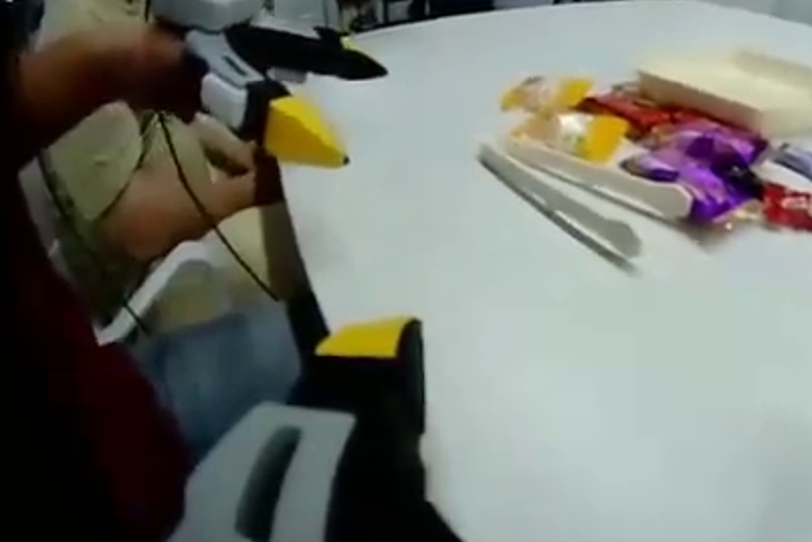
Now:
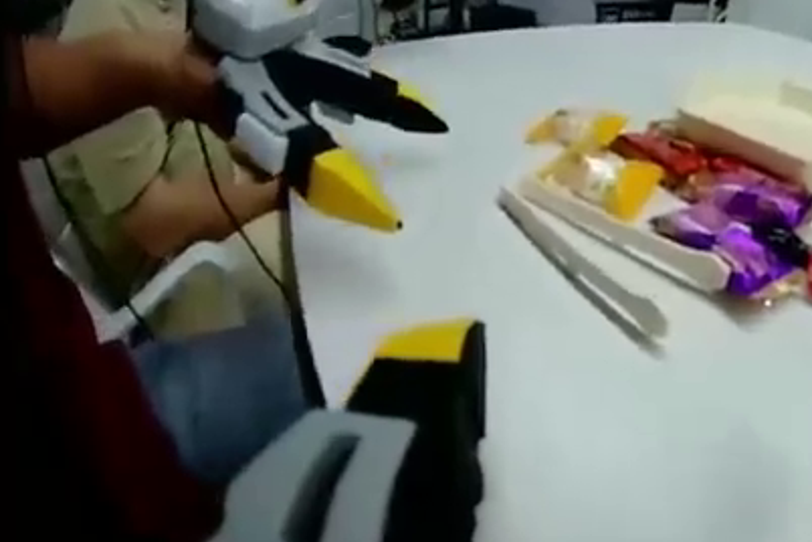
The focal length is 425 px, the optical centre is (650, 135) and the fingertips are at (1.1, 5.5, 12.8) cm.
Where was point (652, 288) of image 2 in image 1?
[623, 216]
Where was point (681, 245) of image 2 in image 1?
[648, 180]
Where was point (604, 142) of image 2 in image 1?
[572, 103]
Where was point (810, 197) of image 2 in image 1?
[764, 141]
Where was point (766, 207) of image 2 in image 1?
[723, 149]
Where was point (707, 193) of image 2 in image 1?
[669, 140]
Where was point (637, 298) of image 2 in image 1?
[612, 223]
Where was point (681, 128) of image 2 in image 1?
[643, 88]
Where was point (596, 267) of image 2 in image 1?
[573, 202]
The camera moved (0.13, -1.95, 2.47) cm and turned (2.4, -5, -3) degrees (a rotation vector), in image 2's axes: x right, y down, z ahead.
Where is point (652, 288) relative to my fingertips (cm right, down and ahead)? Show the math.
Same point in image 1: (623, 216)
Lens distortion: too large to triangulate
Depth ≈ 19.3 cm
Right of the camera ≈ 0.1 cm
Down from the camera ≈ 7.2 cm
From the fingertips = (right, down, depth) − fingertips = (0.1, 7.2, 19.3) − (1.1, 5.5, 12.8) = (-1.0, 1.7, 6.5) cm
Is that point where the fingertips would close? no
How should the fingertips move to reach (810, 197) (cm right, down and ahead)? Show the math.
Same point in image 1: (764, 141)
Lens distortion: too large to triangulate
Depth ≈ 26.5 cm
Right of the camera ≈ 10.6 cm
Down from the camera ≈ 4.0 cm
From the fingertips = (right, down, depth) − fingertips = (10.6, 4.0, 26.5) − (1.1, 5.5, 12.8) = (9.5, -1.5, 13.7) cm
Is that point where the fingertips would close? no
